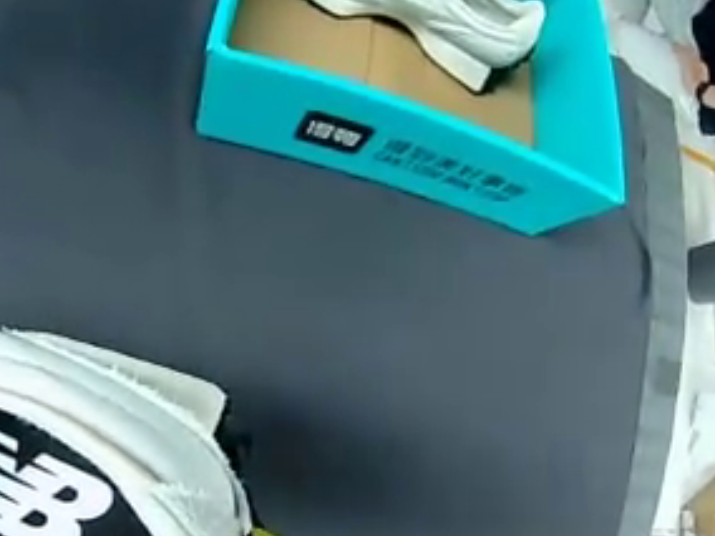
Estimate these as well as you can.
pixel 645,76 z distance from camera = 48.5 in
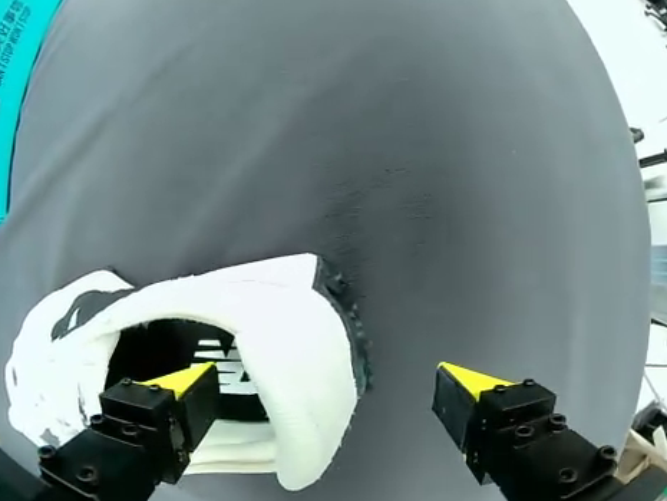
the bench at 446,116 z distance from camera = 6.9 in
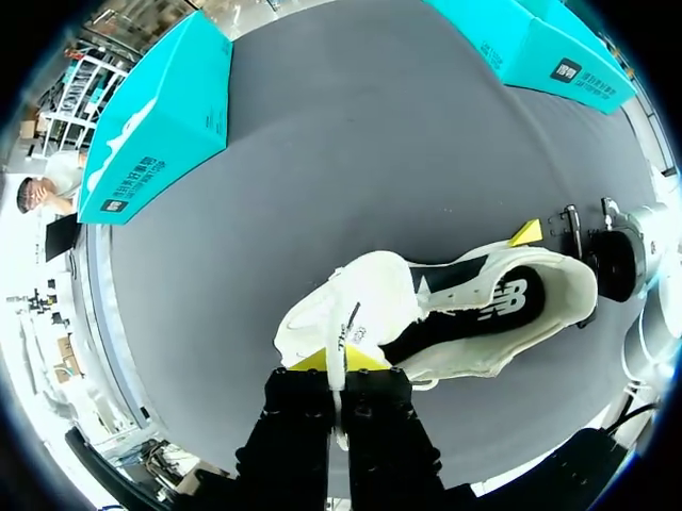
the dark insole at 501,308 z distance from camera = 6.4 in
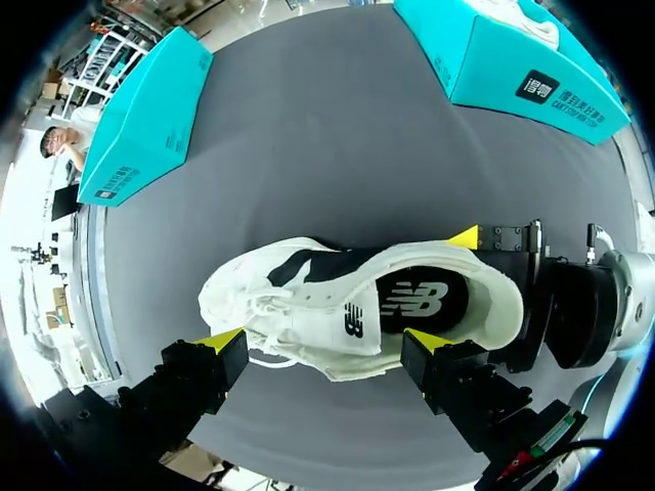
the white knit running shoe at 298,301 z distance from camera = 5.1 in
